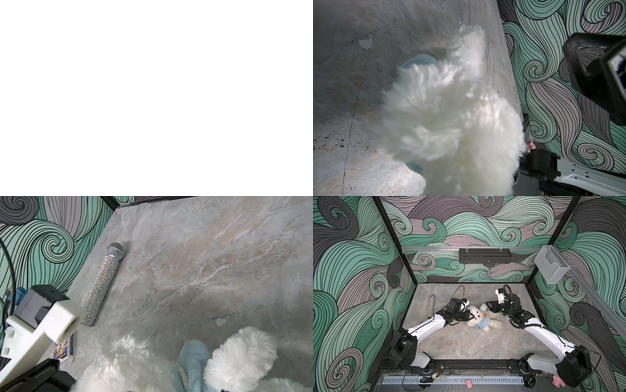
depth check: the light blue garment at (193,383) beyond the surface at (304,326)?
No.

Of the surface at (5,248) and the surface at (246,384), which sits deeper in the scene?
surface at (5,248)

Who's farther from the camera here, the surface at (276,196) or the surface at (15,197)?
surface at (15,197)

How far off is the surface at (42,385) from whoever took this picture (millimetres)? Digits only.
196

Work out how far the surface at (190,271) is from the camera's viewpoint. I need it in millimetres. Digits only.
437

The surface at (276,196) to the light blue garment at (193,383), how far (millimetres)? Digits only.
395

